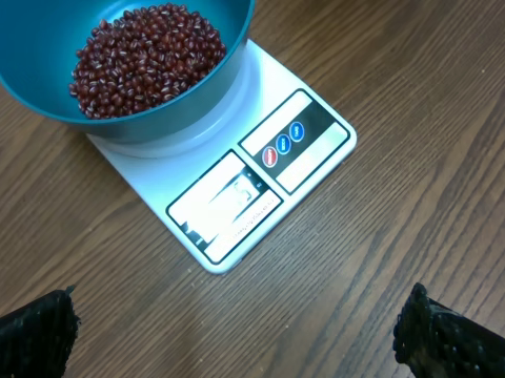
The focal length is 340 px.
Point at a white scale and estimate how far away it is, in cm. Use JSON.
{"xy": [222, 177], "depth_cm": 25.2}
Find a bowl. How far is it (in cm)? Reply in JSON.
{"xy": [37, 29], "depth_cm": 23.8}
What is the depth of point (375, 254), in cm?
24.5
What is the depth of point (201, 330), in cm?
24.1
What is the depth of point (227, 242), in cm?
24.2
